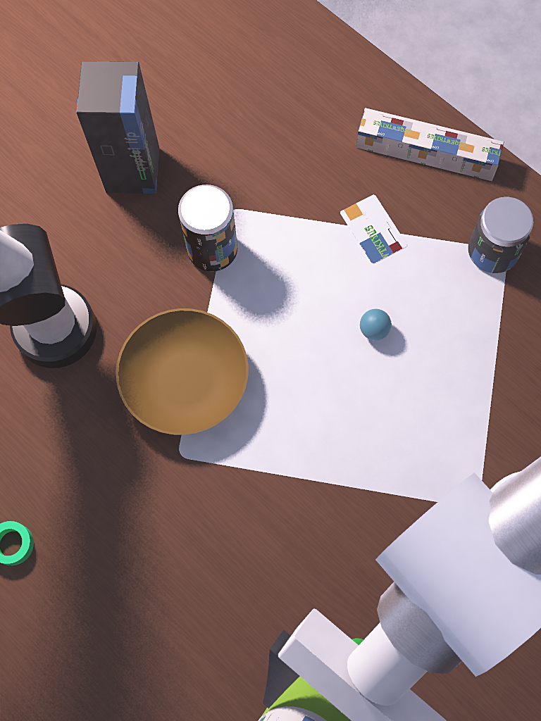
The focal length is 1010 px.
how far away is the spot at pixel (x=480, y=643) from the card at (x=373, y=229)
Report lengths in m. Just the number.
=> 0.74
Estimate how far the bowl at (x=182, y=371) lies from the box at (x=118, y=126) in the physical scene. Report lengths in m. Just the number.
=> 0.31
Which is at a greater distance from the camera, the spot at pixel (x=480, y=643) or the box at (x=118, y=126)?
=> box at (x=118, y=126)
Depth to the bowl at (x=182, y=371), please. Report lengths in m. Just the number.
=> 1.27
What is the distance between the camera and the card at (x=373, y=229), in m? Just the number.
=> 1.33
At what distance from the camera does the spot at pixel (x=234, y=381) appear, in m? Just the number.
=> 1.25
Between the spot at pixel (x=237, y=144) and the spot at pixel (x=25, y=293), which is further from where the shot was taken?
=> spot at pixel (x=237, y=144)
